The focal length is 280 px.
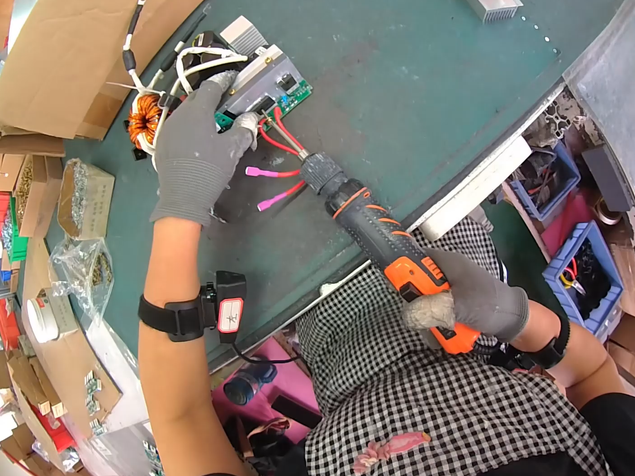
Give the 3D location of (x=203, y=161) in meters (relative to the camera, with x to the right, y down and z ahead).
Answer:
(-0.090, -0.060, 0.201)

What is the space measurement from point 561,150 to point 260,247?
74.8 centimetres

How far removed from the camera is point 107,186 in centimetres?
33.3

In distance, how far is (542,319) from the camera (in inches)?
7.49

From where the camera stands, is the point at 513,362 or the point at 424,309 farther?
the point at 513,362

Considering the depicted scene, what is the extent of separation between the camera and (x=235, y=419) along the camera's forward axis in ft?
2.54

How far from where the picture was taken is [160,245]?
20.0cm

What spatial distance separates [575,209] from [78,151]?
1222mm

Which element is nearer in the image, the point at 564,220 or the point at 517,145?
the point at 517,145

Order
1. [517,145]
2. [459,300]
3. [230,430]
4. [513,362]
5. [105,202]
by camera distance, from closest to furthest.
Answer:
[459,300] → [513,362] → [517,145] → [105,202] → [230,430]

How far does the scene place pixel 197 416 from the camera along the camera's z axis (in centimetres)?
20.8

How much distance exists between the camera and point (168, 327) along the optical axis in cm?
20.0

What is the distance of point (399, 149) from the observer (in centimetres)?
25.0

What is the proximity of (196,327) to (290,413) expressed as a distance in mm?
723

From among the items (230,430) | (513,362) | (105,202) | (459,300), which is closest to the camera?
(459,300)

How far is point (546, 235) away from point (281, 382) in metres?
0.86

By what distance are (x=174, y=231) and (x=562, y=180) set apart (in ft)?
2.78

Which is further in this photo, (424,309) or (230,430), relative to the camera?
(230,430)

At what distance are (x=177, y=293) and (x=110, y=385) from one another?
0.45m

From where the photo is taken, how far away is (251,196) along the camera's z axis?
294mm

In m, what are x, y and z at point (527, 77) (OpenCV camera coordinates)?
(0.234, -0.175, 0.204)

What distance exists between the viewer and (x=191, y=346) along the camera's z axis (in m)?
0.22

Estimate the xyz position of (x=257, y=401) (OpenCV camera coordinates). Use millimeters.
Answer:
(-198, 542, 792)
